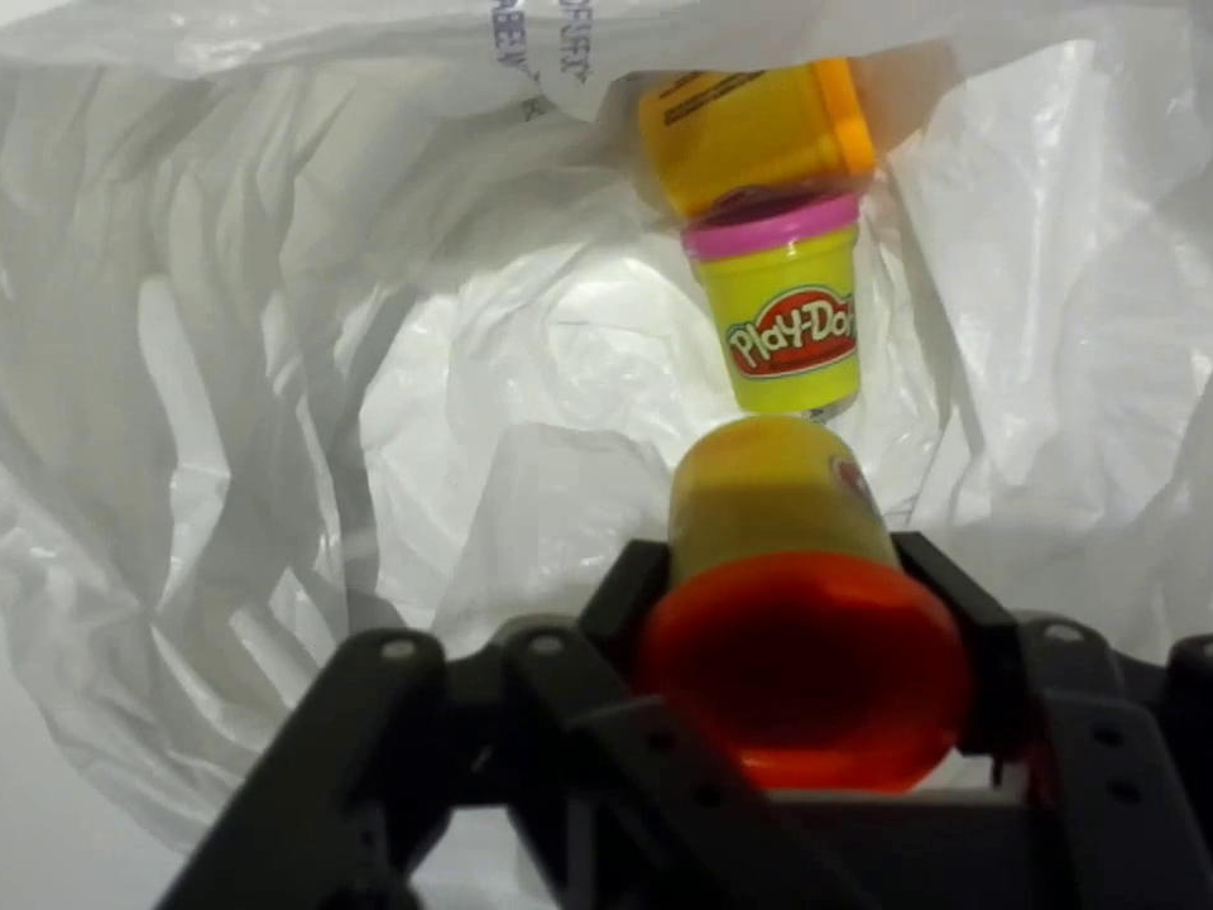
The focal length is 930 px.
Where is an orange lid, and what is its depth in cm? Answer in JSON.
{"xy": [797, 646], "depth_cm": 13.3}
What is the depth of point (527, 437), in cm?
31.8
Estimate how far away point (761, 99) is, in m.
0.246
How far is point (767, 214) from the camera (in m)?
0.248
